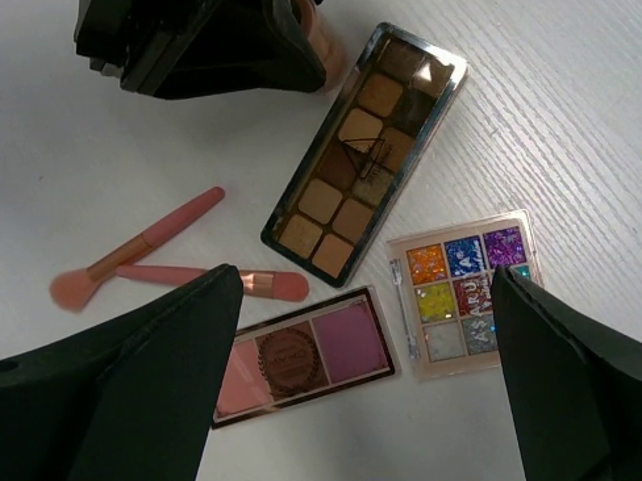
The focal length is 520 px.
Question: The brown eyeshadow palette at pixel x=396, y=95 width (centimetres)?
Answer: In reality, the brown eyeshadow palette at pixel x=396, y=95 is 5.1 cm wide.

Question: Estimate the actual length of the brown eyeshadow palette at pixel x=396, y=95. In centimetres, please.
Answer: Measured end to end, the brown eyeshadow palette at pixel x=396, y=95 is approximately 13.0 cm.

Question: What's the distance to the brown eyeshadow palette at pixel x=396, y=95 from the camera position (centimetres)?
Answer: In this image, the depth of the brown eyeshadow palette at pixel x=396, y=95 is roughly 26.2 cm.

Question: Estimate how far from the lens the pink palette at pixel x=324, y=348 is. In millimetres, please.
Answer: The distance from the camera to the pink palette at pixel x=324, y=348 is 261 mm.

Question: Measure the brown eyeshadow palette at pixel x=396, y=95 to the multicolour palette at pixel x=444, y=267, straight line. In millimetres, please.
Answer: As the crow flies, the brown eyeshadow palette at pixel x=396, y=95 to the multicolour palette at pixel x=444, y=267 is 90 mm.

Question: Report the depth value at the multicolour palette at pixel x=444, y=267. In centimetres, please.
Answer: Along the camera's viewing axis, the multicolour palette at pixel x=444, y=267 is 25.3 cm out.

